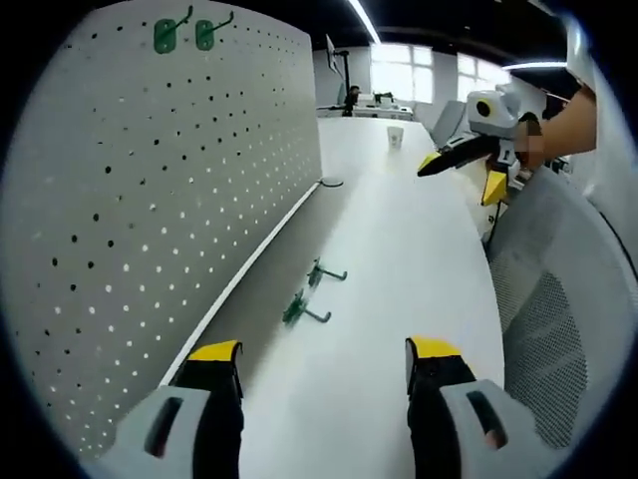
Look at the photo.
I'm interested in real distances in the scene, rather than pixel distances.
Measure point (371, 148) to point (201, 369), straight line. No need to be exact.
0.83 m

Point to a white table, then give the depth in m.
(399, 299), 0.23 m

At which pixel can you see the pegboard, and how far away, in m?
(150, 200), 0.13 m

